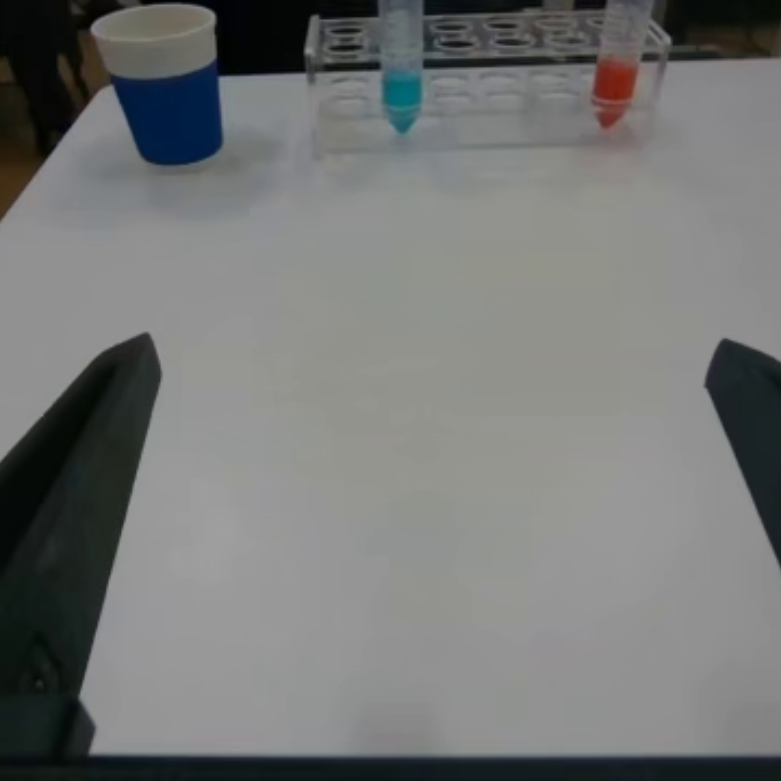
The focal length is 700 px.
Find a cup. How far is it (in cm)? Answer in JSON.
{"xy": [157, 40], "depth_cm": 41.4}
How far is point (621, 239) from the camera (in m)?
0.41
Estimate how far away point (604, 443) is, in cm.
29.5
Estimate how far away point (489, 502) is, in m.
0.27
